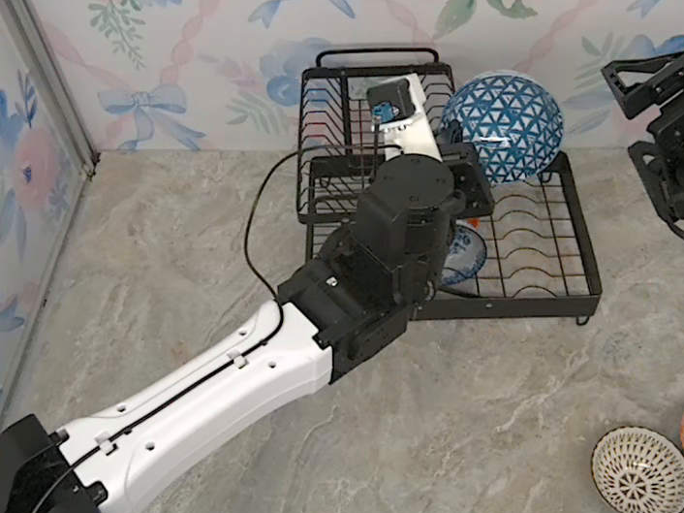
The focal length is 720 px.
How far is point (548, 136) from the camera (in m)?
0.694
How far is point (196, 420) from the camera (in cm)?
46.3
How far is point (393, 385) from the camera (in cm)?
96.4
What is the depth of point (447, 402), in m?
0.950
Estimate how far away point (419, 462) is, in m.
0.901
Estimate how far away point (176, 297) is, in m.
1.056
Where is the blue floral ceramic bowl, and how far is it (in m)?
(465, 254), 1.052 m
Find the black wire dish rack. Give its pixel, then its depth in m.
(540, 260), 1.086 m
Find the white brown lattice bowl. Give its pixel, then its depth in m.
(637, 472), 0.875 m
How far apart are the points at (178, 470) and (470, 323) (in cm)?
60.9
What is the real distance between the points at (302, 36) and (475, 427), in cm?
61.2
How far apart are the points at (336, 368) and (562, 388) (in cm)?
52.4
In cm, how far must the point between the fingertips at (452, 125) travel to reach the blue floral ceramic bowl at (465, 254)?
37.2
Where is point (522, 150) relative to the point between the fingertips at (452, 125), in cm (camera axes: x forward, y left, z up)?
0.6, -7.0, -2.4
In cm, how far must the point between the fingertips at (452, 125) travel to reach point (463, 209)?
10.4
